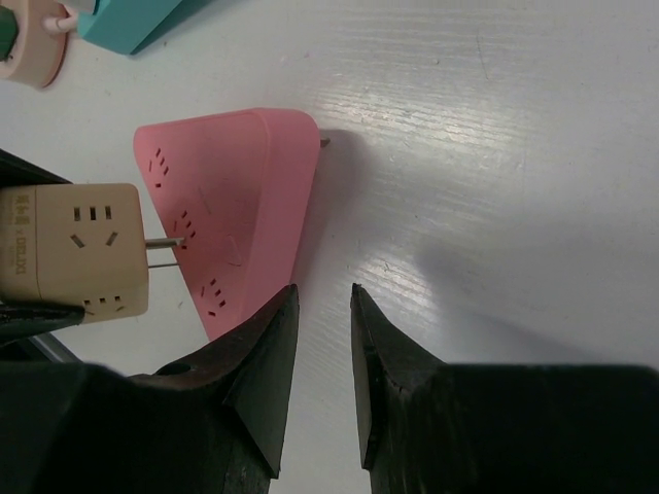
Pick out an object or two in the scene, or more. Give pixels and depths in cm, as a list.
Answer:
- pink triangular power strip [232, 205]: 19.5 cm
- beige cube adapter [77, 247]: 17.8 cm
- plug [98, 242]: 18.3 cm

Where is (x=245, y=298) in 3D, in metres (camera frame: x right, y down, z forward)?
(-0.046, 0.027, 0.200)

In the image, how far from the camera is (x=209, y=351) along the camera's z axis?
8.7 centimetres

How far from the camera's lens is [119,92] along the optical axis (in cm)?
30.5

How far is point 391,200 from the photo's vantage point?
0.193 metres

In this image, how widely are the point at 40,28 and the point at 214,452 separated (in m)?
0.394

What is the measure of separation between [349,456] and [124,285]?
5.71 inches

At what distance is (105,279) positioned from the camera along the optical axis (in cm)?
18.0

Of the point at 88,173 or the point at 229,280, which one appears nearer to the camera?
the point at 229,280

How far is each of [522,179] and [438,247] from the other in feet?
0.148

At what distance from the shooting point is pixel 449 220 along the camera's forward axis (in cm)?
17.9

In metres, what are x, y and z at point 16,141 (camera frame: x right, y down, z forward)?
(-0.328, -0.106, 0.408)

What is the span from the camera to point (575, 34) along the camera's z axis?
5.84 inches

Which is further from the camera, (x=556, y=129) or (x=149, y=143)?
(x=149, y=143)

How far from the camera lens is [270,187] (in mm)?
180

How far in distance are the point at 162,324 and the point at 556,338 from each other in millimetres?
258

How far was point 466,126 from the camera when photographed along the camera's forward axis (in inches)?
6.76

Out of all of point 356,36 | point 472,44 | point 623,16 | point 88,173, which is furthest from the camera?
point 88,173
